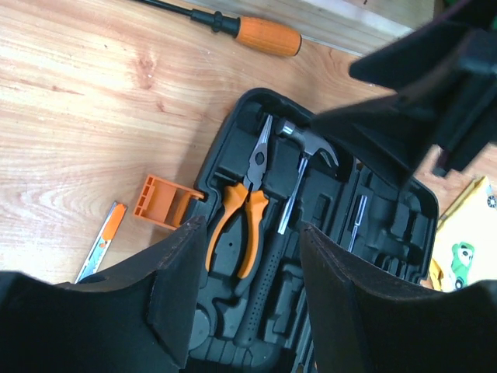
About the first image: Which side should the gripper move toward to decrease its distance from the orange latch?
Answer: left
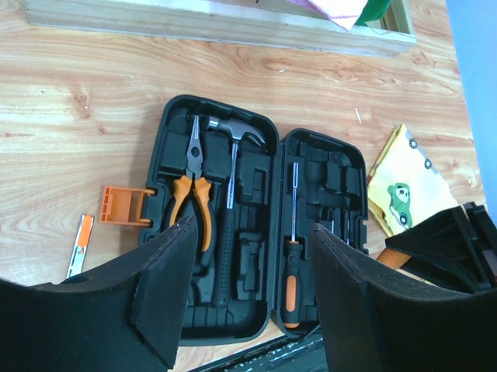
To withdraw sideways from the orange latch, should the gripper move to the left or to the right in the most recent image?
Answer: right
